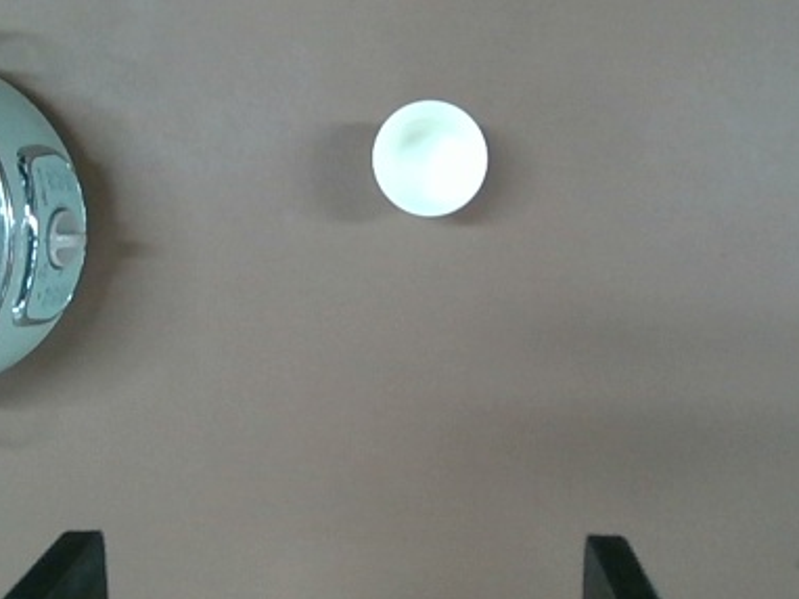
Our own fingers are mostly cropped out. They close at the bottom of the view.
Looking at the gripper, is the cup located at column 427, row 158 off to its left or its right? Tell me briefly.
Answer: Looks like right.
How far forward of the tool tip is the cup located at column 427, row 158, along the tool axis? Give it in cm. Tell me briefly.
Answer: Roughly 40.4 centimetres.
